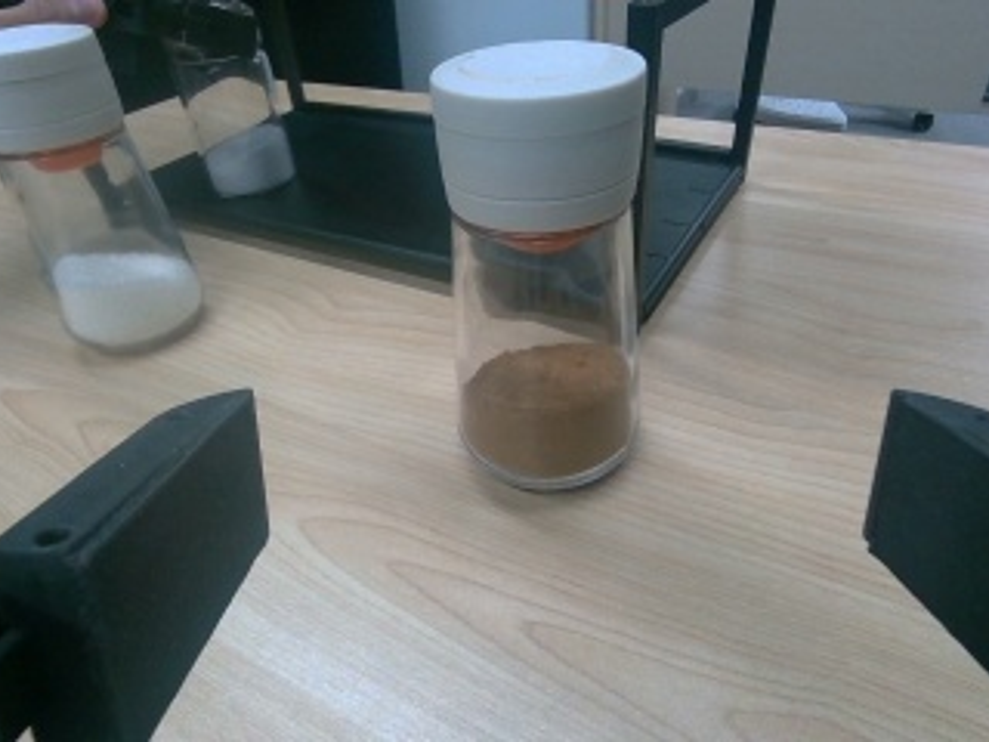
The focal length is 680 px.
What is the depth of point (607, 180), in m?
0.152
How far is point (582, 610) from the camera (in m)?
0.179
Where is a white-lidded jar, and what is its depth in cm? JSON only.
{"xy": [26, 75], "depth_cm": 21.9}
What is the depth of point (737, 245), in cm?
33.4
